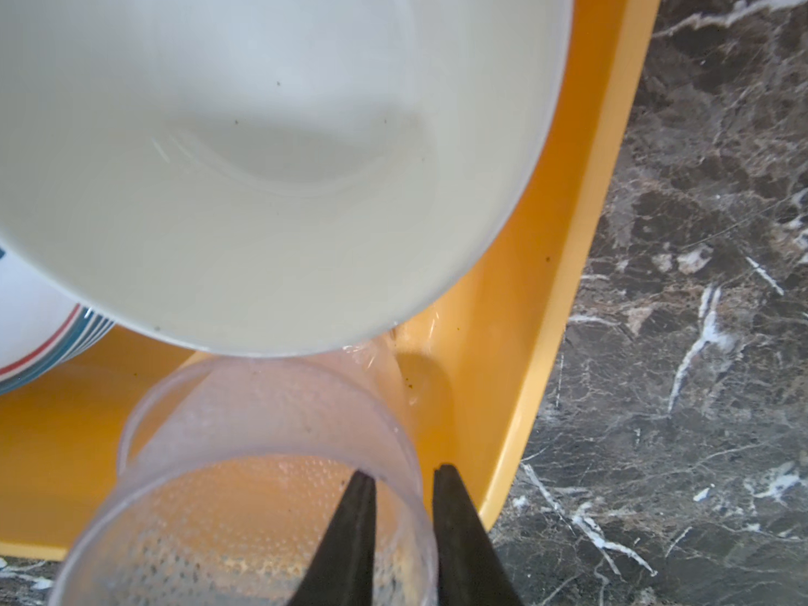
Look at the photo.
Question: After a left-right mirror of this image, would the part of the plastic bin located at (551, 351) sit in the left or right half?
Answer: left

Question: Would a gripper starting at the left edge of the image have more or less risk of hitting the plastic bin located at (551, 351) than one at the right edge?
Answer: less

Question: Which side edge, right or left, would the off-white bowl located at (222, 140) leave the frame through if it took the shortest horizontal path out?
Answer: left

